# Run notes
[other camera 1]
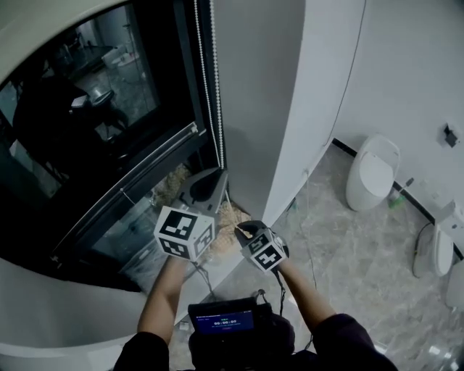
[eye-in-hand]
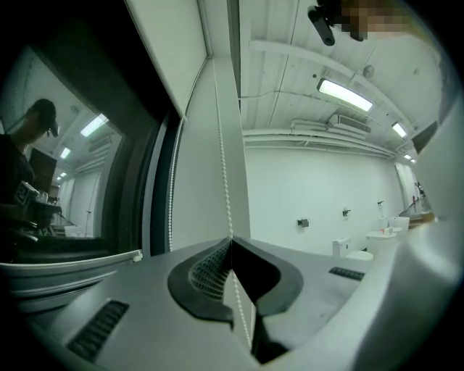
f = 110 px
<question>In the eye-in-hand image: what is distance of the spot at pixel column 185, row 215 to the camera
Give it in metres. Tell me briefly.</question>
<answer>About 0.308 meters from the camera.</answer>
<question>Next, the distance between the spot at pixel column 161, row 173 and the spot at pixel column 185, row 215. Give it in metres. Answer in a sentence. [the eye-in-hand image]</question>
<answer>The distance is about 0.149 meters.</answer>
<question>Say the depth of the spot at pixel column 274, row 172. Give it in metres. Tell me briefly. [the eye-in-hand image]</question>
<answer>Roughly 1.995 meters from the viewpoint.</answer>
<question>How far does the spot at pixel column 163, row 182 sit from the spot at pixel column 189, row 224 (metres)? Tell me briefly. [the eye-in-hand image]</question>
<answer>0.147 meters</answer>
